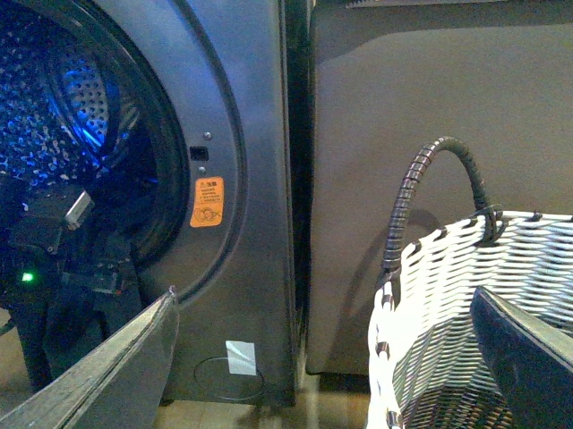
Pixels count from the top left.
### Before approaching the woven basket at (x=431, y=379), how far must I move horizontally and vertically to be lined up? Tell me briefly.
It needs 16.1 centimetres to the right and 30.2 centimetres down.

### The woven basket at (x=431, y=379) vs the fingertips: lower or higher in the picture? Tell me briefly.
The woven basket at (x=431, y=379) is lower in the picture.

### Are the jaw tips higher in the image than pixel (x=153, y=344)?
Yes.

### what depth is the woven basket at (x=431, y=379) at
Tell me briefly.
It's 41.5 centimetres away.

